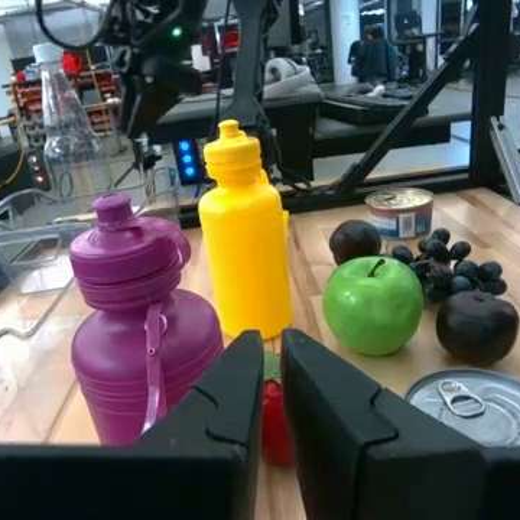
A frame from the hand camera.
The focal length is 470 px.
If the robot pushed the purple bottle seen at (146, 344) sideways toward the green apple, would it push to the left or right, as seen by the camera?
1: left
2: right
2
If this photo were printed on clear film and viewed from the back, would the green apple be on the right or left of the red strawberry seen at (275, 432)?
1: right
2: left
2
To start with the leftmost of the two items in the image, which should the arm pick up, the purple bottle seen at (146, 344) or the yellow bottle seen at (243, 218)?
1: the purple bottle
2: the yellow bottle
1
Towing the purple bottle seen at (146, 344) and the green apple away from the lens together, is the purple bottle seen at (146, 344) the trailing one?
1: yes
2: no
1
